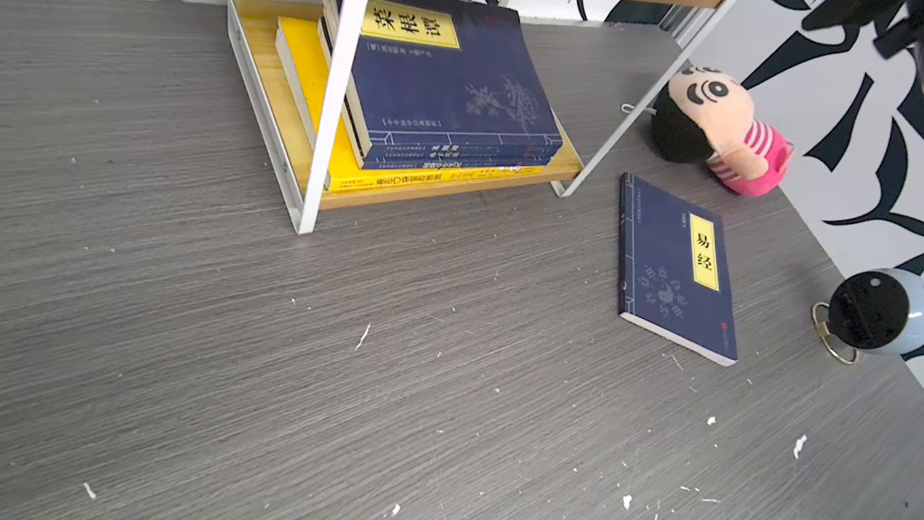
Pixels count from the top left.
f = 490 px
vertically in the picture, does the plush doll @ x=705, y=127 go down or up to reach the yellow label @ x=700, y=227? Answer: down
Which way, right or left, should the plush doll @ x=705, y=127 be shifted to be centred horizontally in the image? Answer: left
